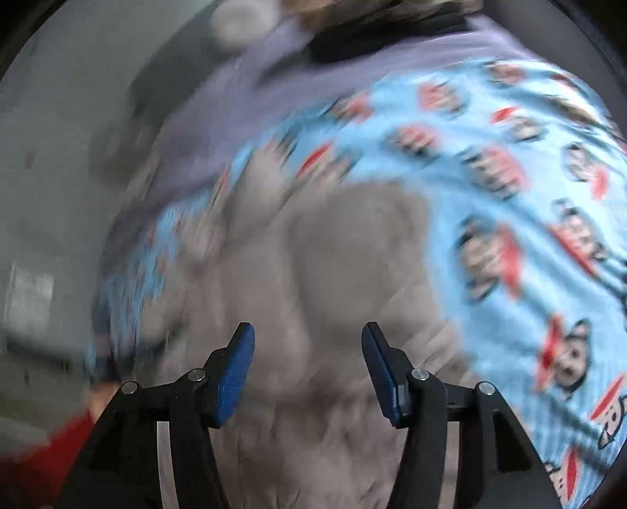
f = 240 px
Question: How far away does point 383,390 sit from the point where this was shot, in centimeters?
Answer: 7.8 cm.

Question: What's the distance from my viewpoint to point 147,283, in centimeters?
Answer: Around 48.4 cm.

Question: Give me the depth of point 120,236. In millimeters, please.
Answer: 733 mm, roughly.

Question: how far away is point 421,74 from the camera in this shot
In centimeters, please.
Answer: 23.7 cm.

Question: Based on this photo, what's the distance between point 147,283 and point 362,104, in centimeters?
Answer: Around 57.1 cm.

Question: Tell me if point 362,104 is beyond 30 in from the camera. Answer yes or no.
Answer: No.

